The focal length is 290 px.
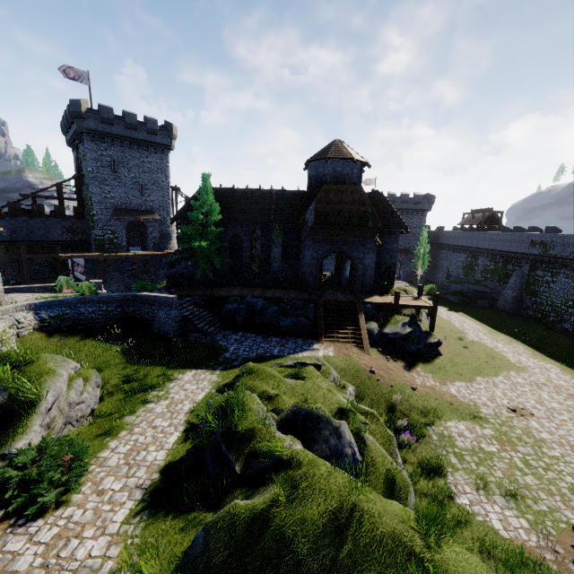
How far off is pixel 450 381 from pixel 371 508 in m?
16.0

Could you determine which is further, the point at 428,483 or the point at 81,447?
the point at 428,483

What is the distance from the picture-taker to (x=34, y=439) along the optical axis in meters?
8.29

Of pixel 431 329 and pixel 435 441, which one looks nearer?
pixel 435 441

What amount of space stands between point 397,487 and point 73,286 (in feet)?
89.6

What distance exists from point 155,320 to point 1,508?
13.3 meters

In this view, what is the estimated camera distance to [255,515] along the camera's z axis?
5996mm

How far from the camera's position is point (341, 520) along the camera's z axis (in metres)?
5.77

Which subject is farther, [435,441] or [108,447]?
[435,441]

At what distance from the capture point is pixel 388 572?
16.9 feet

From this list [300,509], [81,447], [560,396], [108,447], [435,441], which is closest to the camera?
[300,509]

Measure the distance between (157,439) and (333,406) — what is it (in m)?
6.59

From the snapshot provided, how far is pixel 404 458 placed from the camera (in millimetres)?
12383

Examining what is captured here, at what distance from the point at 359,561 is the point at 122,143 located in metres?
44.1

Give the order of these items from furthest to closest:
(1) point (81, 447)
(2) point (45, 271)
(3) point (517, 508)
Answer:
(2) point (45, 271)
(3) point (517, 508)
(1) point (81, 447)

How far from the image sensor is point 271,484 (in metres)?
6.43

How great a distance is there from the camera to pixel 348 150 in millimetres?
26562

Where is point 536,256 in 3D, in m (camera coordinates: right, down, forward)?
(30.22, -3.63, 34.72)

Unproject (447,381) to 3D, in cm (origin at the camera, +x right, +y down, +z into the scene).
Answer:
(1061, 624, 1892)

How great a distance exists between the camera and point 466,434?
1401 cm

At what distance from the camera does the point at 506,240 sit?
3991 centimetres

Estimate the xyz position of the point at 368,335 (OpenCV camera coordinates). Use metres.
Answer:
(5.79, 3.49, 20.47)

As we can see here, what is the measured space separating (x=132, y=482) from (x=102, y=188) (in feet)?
123
